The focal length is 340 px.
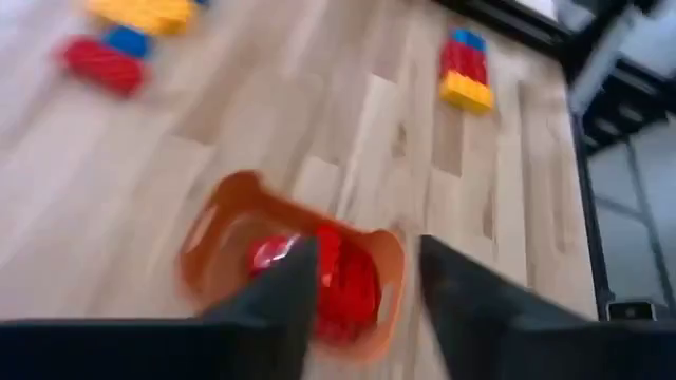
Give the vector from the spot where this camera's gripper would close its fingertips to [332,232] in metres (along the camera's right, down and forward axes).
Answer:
(-0.017, 0.014, 0.175)

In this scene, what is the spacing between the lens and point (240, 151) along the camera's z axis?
0.32 meters

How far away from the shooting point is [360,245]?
0.946 feet

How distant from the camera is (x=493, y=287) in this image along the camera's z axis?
0.231 feet

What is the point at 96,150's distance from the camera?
0.28 m

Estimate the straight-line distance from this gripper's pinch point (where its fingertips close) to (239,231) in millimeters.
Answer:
209

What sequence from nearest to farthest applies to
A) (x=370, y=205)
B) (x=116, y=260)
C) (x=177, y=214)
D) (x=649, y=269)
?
(x=116, y=260)
(x=177, y=214)
(x=370, y=205)
(x=649, y=269)

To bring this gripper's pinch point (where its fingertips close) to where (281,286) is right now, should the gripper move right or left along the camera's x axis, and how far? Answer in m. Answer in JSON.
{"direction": "left", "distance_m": 0.022}

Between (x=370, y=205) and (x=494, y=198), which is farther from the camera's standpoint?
(x=494, y=198)

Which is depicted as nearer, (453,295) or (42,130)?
(453,295)

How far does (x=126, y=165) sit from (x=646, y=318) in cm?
50.7

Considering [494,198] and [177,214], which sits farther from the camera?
[494,198]

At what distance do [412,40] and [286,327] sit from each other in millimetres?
486

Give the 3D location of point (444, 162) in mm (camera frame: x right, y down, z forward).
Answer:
(121, -36, 399)

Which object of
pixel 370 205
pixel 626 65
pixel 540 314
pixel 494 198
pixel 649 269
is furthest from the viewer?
pixel 649 269

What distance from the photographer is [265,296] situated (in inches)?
2.58

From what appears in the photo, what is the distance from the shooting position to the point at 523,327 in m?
0.06

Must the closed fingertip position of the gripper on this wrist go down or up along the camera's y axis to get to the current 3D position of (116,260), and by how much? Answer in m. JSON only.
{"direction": "down", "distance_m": 0.032}

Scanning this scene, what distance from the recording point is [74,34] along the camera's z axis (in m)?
0.32

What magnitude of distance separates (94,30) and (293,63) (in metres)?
0.19

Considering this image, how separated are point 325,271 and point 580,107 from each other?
19.74 inches

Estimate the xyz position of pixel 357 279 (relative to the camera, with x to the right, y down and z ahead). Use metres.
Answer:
(0.014, 0.068, 0.271)

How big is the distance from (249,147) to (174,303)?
5.97 inches

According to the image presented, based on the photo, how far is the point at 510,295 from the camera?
67mm

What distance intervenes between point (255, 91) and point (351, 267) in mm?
210

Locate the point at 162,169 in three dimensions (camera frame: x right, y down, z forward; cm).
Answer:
(-15.4, -2.1, 29.5)

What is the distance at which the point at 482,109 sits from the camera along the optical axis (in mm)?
443
